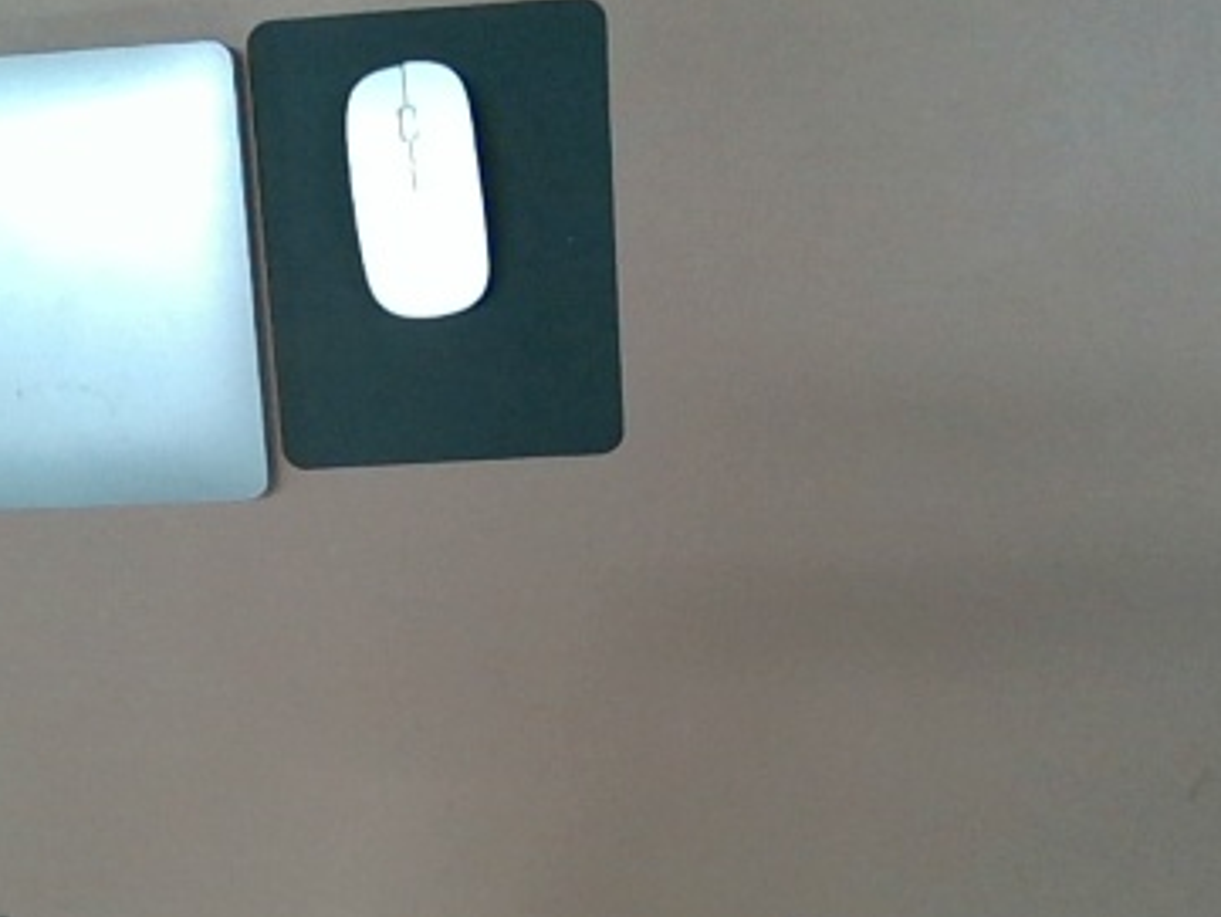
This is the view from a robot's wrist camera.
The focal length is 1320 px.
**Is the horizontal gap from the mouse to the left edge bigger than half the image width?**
no

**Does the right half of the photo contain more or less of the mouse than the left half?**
less

